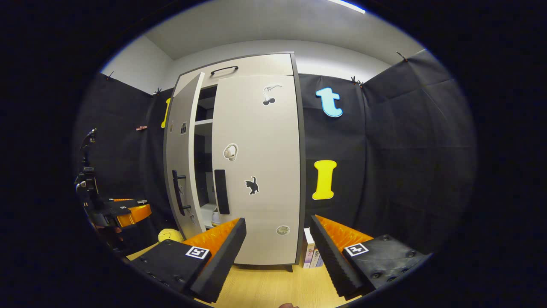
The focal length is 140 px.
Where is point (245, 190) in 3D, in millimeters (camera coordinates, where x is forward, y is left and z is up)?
(386, 84, -109)

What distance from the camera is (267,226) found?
0.385 m

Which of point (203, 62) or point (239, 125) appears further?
point (203, 62)

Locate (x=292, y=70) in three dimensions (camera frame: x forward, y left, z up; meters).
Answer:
(0.404, -0.068, 0.360)

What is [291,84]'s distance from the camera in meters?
0.395

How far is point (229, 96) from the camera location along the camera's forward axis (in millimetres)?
393

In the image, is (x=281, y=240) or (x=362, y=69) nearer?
(x=281, y=240)

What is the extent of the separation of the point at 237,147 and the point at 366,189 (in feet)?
3.396

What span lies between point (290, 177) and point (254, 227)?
0.218 metres

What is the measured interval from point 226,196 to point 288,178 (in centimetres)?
19.2

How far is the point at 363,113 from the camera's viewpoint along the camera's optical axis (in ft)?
3.146

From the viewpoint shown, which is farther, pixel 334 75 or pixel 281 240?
pixel 334 75

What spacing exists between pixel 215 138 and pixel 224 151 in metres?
0.055

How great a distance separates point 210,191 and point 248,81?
67.4 centimetres

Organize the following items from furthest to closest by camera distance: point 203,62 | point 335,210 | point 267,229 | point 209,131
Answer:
point 203,62, point 335,210, point 209,131, point 267,229

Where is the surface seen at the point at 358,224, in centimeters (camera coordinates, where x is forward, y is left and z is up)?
(87.2, -72.0, -65.1)

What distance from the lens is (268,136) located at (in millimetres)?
389

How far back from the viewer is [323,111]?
3.127 feet

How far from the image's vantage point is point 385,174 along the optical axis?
28.42 inches

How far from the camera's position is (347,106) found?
961mm

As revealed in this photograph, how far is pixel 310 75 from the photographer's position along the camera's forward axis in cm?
100.0

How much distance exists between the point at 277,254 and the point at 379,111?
3.955 ft

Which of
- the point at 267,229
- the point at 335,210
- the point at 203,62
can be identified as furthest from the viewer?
the point at 203,62
